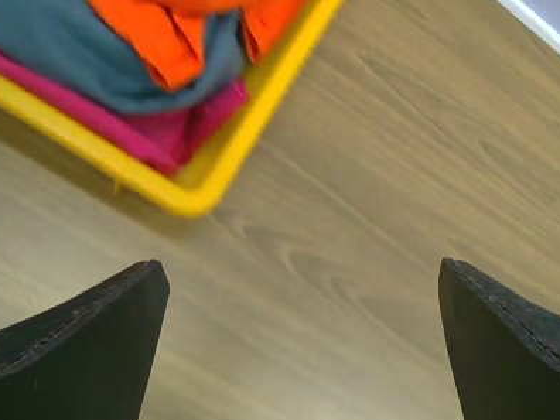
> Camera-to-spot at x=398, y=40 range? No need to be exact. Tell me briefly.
Somewhere near 44 cm.
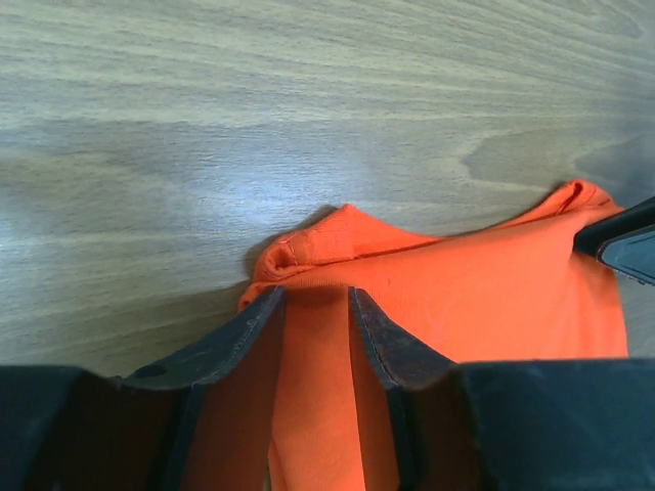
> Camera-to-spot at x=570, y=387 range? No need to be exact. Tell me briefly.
Somewhere near 3 cm.
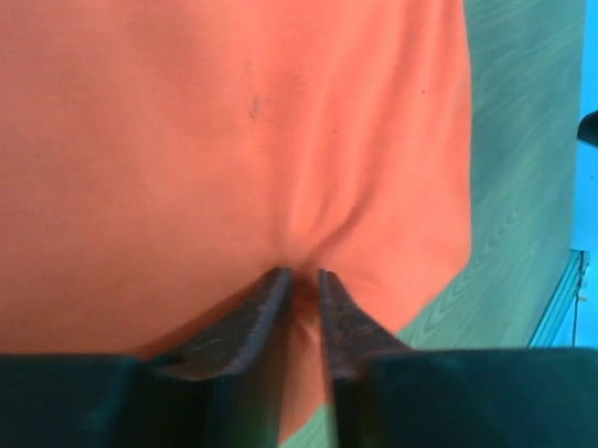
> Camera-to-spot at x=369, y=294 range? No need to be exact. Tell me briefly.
Somewhere near 17 cm.
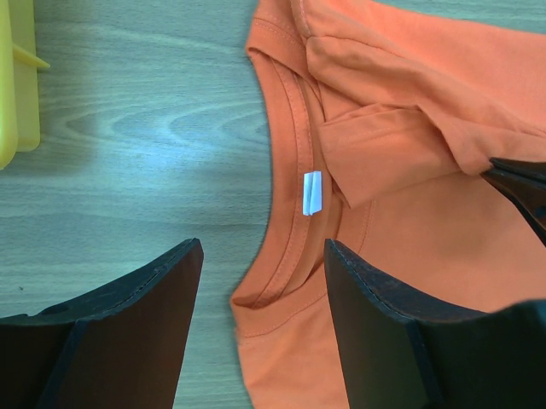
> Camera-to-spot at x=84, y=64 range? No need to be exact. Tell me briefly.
Somewhere near 20 cm.
